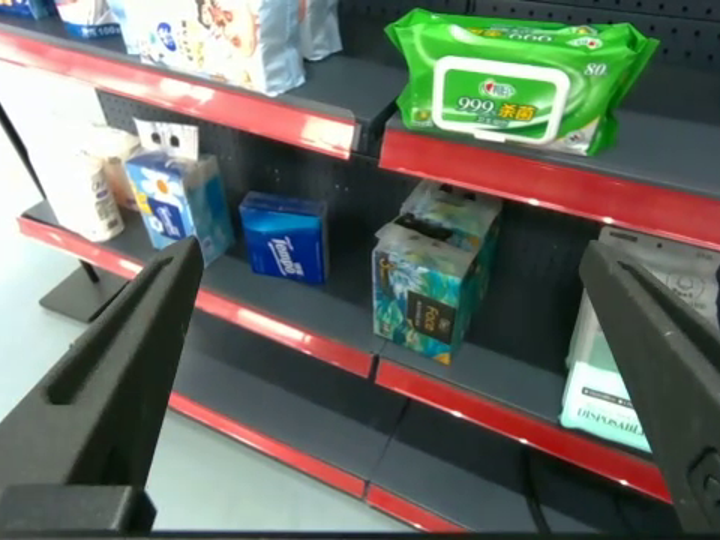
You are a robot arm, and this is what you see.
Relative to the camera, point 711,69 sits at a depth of 611 millimetres.
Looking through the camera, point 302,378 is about 1252 millimetres away.
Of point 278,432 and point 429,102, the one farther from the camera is point 278,432.
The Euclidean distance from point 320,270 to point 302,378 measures 442 millimetres.
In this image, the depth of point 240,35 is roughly 532 millimetres.
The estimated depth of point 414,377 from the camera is 777 millimetres.
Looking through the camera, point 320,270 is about 914 millimetres away.
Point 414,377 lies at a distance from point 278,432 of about 512 millimetres.
